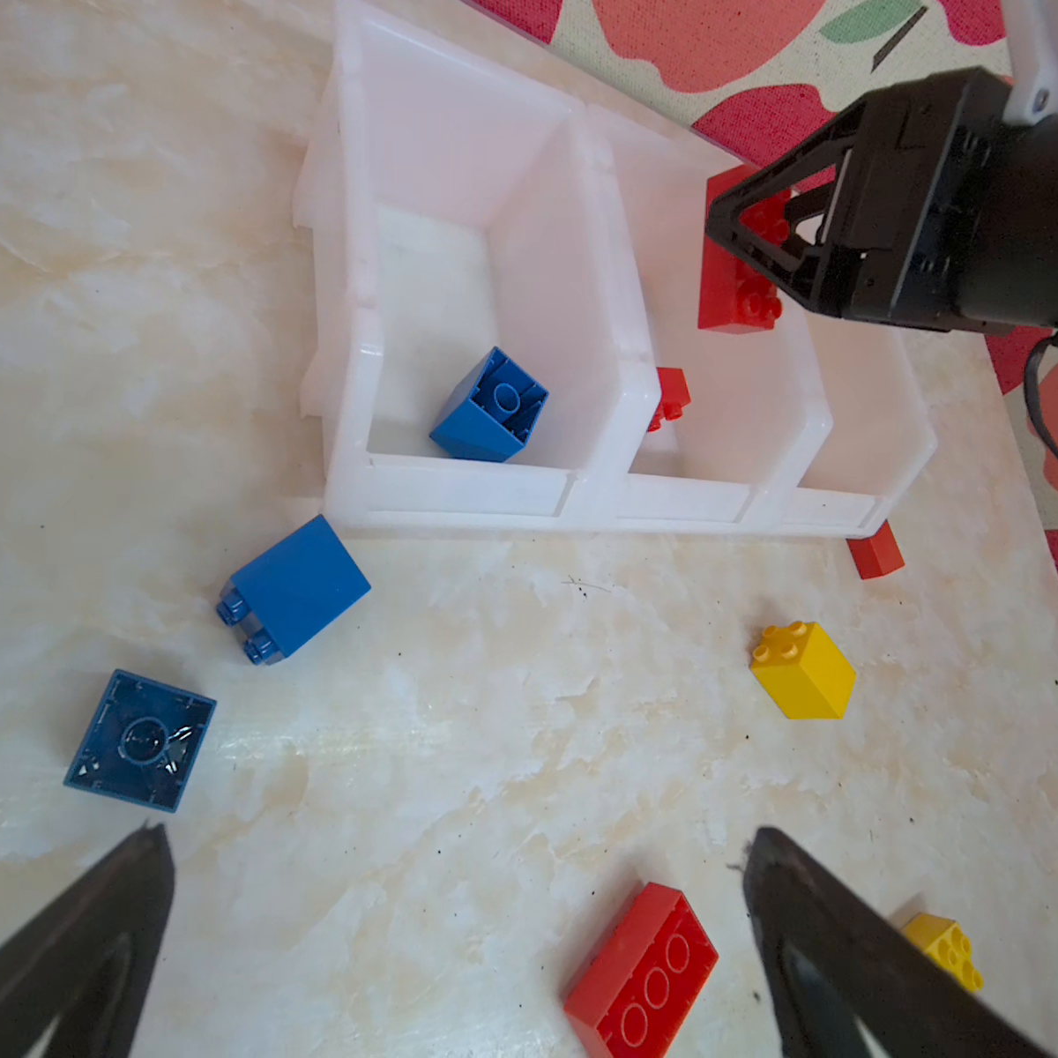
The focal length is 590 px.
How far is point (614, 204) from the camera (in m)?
0.27
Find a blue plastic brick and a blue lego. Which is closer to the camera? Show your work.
Blue plastic brick: pixel (301, 582), depth ≈ 20.6 cm
Blue lego: pixel (495, 406), depth ≈ 25.3 cm
Compare the depths: 20.6 < 25.3
Answer: blue plastic brick
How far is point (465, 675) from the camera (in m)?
0.26
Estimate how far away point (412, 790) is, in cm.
23.6
